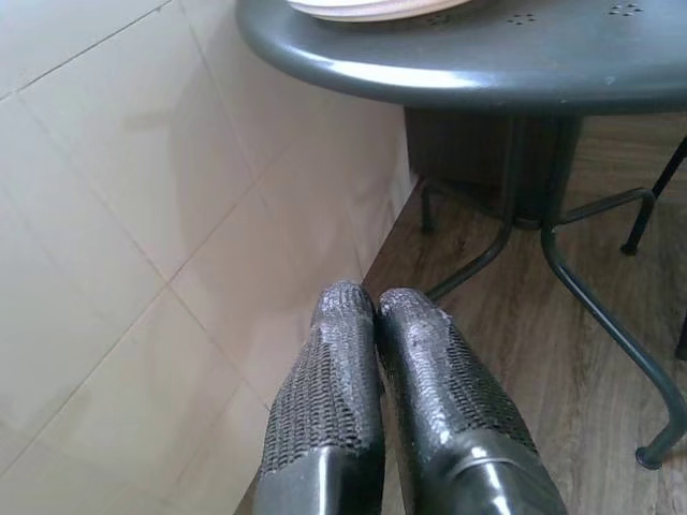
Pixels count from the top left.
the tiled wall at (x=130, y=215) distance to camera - 424 mm
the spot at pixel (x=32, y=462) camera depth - 403 mm
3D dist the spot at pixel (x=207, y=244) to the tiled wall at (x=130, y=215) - 114 mm
